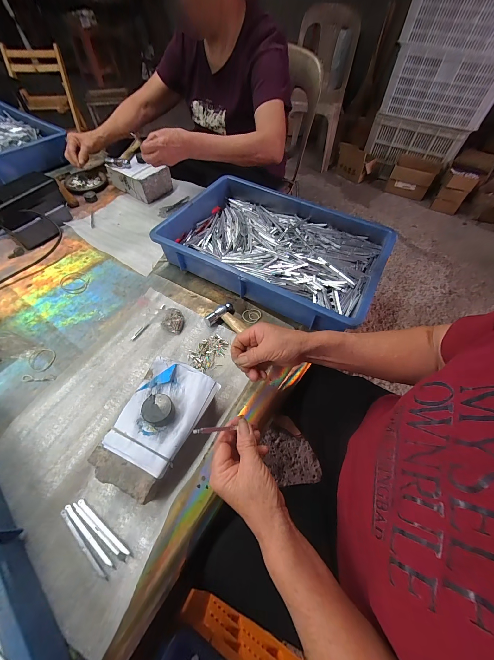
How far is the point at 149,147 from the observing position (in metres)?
0.556

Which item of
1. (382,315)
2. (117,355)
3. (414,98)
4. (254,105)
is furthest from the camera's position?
(414,98)

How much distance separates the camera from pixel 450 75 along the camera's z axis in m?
1.137

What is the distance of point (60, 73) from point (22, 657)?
2.488m

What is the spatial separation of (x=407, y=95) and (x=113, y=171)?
1536mm

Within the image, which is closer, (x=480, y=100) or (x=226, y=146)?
(x=226, y=146)

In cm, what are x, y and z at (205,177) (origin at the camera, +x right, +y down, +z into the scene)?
(-14.4, -52.8, 86.1)

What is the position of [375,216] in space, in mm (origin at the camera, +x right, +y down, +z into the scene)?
(744, -653, 1438)

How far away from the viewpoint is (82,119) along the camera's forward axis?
1.742m

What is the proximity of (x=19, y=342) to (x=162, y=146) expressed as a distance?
48.6cm

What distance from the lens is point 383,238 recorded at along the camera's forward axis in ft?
1.719

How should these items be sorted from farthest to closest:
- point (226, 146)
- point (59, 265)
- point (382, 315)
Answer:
point (382, 315)
point (226, 146)
point (59, 265)

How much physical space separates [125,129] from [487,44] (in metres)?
1.498

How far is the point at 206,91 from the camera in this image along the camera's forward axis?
28.05 inches

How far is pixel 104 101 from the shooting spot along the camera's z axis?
1662 millimetres

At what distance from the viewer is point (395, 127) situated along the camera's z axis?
4.509 ft

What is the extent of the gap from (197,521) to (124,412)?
0.551 feet

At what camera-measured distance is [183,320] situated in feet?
1.521

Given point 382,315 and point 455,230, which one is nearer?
point 382,315

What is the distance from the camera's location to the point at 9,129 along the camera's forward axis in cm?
75.4

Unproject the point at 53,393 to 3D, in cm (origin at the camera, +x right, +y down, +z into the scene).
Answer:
(-28.6, 9.4, 37.3)

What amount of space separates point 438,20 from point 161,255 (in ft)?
5.029

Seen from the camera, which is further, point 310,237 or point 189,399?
point 310,237
